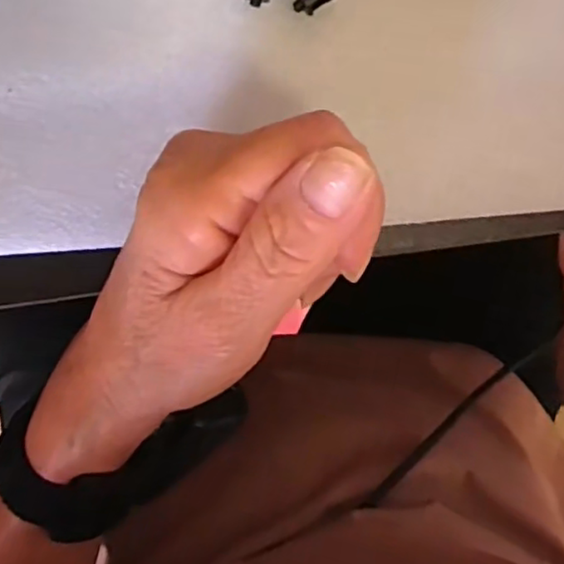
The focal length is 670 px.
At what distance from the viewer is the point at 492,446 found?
39.6 centimetres

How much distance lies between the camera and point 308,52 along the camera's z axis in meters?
0.23

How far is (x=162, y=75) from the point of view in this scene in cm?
22.8

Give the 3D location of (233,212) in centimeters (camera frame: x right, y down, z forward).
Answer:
(-1.2, -1.7, 16.5)

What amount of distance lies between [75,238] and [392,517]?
0.663 ft

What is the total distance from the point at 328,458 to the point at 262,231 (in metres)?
0.22

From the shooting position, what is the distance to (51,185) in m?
0.23

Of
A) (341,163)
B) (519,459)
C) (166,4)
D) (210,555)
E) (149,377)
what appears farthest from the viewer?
(519,459)

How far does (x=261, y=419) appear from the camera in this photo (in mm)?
371

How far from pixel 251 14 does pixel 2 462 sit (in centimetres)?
17.5

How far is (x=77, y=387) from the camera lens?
0.21m

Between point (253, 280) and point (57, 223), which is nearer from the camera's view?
point (253, 280)

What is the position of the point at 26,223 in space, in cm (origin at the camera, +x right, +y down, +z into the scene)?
(-9.2, -2.1, 23.3)

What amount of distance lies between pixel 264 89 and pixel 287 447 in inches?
7.86

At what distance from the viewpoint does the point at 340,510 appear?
331mm

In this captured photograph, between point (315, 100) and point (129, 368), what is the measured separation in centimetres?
11.5

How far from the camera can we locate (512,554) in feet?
1.05

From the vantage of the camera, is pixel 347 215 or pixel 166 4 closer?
pixel 347 215

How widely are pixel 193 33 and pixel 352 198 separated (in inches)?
4.29

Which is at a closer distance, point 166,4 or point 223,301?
point 223,301

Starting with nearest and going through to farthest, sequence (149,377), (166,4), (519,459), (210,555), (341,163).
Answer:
(341,163), (149,377), (166,4), (210,555), (519,459)

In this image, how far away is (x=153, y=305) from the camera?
0.572 ft

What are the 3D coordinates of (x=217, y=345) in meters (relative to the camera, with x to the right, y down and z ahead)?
(-0.017, 0.016, 0.173)
